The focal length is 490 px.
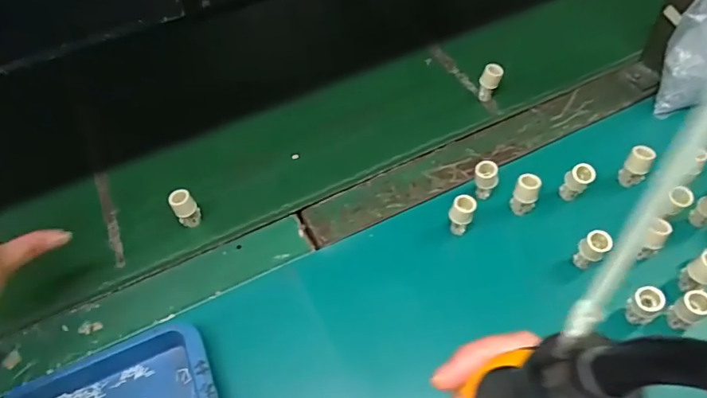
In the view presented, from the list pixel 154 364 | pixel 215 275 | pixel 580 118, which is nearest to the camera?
pixel 154 364

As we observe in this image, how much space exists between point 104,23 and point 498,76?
0.525 metres

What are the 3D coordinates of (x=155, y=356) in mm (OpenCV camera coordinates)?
(-160, 127, 399)

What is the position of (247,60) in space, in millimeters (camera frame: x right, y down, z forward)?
(-138, -180, 643)

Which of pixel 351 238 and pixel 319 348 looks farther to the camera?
pixel 351 238

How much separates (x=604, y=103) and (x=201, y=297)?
0.462m

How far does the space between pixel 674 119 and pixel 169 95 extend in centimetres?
59.7

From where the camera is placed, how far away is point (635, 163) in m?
0.454

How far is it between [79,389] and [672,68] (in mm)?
621

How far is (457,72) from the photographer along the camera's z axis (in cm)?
59.3

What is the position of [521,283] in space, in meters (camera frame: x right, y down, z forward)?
(0.157, 0.079, 0.463)

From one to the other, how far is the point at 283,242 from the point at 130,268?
0.145 m

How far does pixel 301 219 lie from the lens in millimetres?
473

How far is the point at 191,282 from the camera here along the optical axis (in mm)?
442

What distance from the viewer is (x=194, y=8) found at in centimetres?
70.1

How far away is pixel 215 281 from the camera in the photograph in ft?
1.444

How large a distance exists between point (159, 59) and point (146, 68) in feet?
0.066

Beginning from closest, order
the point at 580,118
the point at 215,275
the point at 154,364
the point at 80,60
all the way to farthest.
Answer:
the point at 154,364 → the point at 215,275 → the point at 580,118 → the point at 80,60

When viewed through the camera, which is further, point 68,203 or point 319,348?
point 68,203

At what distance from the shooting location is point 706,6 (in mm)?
465

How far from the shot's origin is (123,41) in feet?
2.190

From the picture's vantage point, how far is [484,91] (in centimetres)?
55.7
